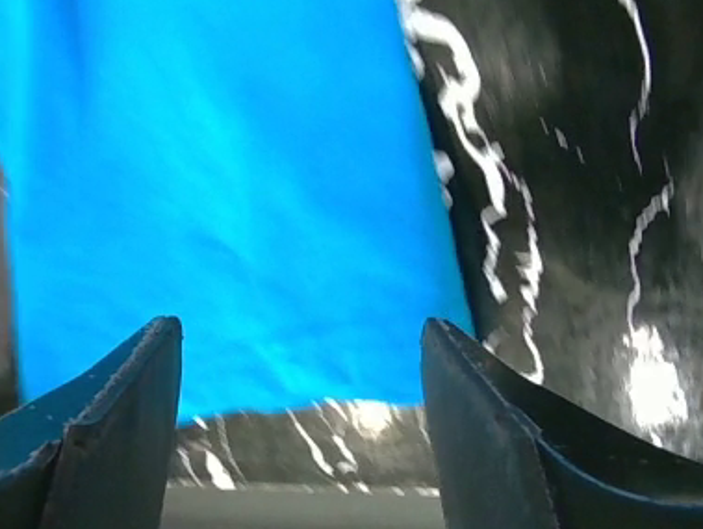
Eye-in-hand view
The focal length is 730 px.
Prompt: Which is at less depth: the spot at 642,262 or the spot at 208,288?
Response: spot at 642,262

Prompt: Looking at this photo, is the spot at 154,312 or the spot at 568,247 farther from where the picture was taken?
Response: spot at 154,312

Prompt: the depth at the spot at 481,186 (cm)? Digits only.
Response: 19.9

Prompt: Say how far the spot at 568,247 is from the spot at 154,312. Report lengths in cm. Digits only.
Response: 12.6

Prompt: What's the range from the camera to the spot at 130,229 (cm)? Digits only.
Response: 22.3

Prompt: How far is the spot at 10,117 from where the picture was taken (cm)? Digits only.
Response: 21.6

